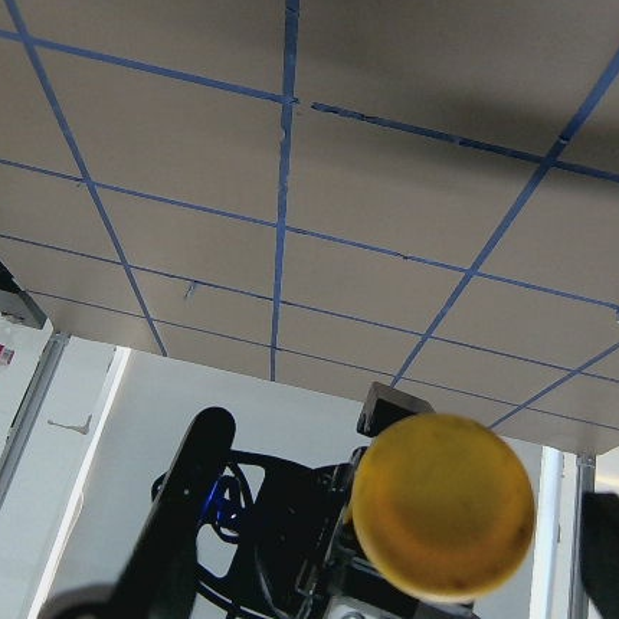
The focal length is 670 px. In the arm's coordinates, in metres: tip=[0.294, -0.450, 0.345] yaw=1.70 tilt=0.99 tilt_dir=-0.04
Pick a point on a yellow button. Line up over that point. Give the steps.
Yellow button: pixel (442, 497)
Spot straight below the gripper: above the image
Offset right in the image: about 0.019 m
Offset up in the image: about -0.076 m
Image right, in the arm's axes = (cos(yaw), sin(yaw)) = (cos(1.70), sin(1.70)) = (-0.129, 0.992)
Image up, in the arm's axes = (-sin(yaw), cos(yaw)) = (-0.992, -0.129)
Move = offset right * image right + offset up * image up = 0.019 * (-0.129, 0.992) + (-0.076) * (-0.992, -0.129) = (0.073, 0.029) m
New position = tip + move = (0.294, -0.450) + (0.073, 0.029) = (0.367, -0.421) m
Distance to move = sqrt(0.073^2 + 0.029^2) = 0.079 m
Lined up before moving (within 0.02 m)? 0.079 >= 0.02, so no
